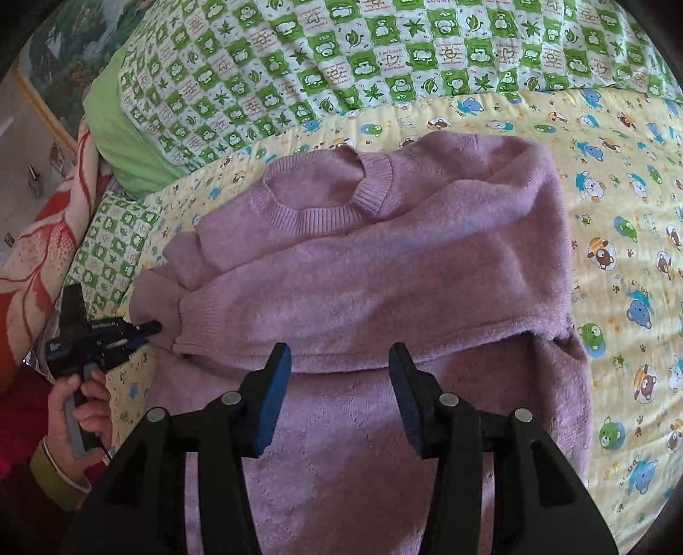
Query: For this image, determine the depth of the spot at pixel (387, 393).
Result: 182 mm
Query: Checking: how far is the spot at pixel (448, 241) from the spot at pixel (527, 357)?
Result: 109 mm
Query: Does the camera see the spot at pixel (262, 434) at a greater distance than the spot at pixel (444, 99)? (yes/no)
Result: No
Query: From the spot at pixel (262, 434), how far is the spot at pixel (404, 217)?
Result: 199 mm
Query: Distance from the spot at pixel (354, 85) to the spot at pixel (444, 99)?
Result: 127 mm
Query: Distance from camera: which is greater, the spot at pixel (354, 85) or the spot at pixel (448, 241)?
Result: The spot at pixel (354, 85)
